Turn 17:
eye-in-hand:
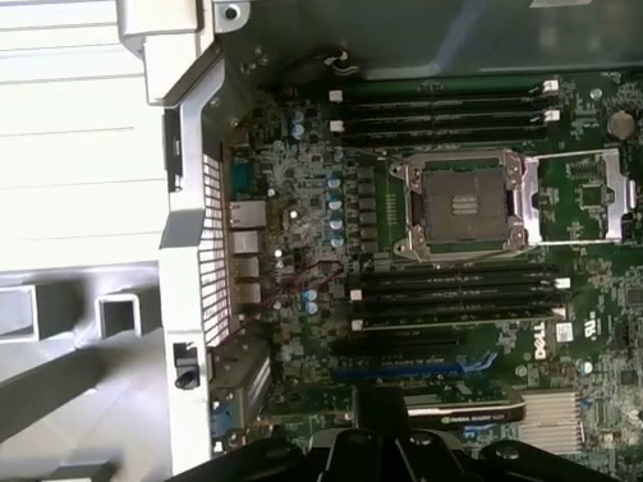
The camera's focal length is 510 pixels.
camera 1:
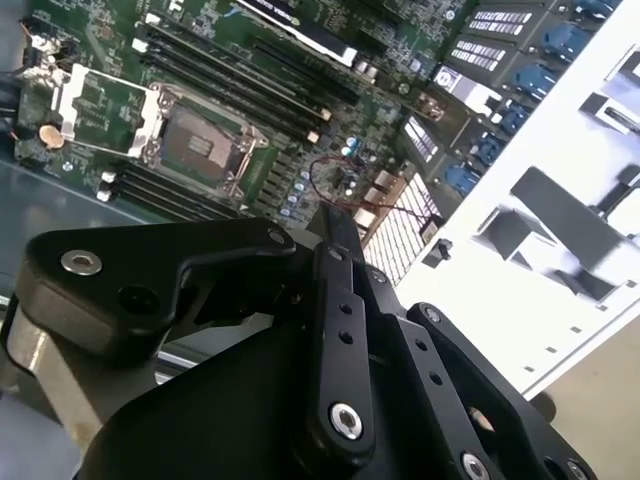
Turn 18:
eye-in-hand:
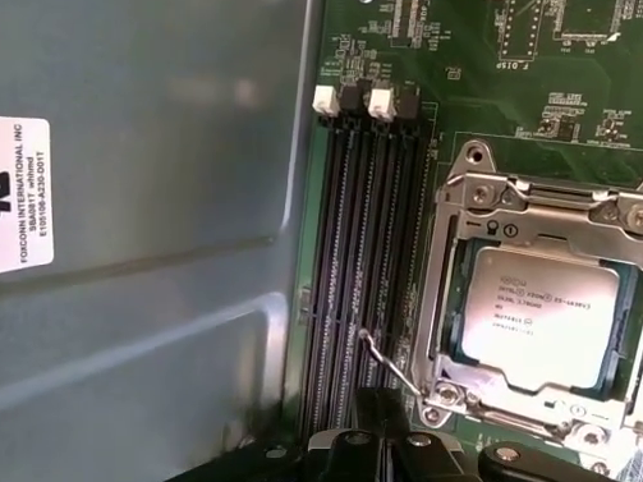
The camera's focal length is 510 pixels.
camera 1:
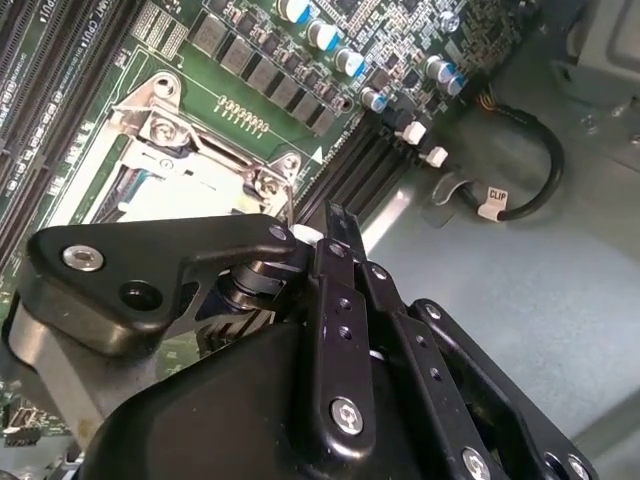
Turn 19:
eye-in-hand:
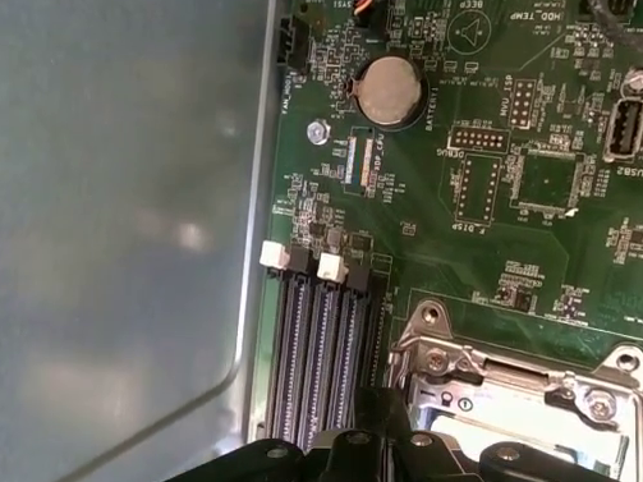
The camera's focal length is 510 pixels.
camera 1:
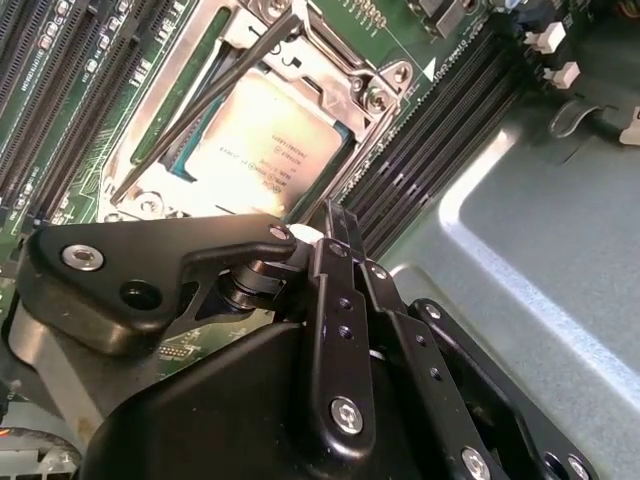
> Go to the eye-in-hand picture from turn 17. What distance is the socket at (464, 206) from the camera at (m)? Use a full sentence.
Looking through the camera, the socket at (464, 206) is about 0.352 metres away.
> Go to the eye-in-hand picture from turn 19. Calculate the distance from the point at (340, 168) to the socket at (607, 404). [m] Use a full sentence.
The real-world distance between the point at (340, 168) and the socket at (607, 404) is approximately 0.104 metres.
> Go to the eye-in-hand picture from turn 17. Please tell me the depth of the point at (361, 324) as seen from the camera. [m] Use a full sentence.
The depth of the point at (361, 324) is 0.338 metres.
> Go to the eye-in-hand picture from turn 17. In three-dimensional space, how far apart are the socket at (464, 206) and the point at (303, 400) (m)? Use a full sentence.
As the crow flies, the socket at (464, 206) to the point at (303, 400) is 0.172 metres.
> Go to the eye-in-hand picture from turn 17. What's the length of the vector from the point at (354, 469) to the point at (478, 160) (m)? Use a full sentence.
The real-world distance between the point at (354, 469) and the point at (478, 160) is approximately 0.294 metres.
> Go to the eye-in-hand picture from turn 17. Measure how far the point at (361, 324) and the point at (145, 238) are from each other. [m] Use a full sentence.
The distance of the point at (361, 324) from the point at (145, 238) is about 0.176 metres.
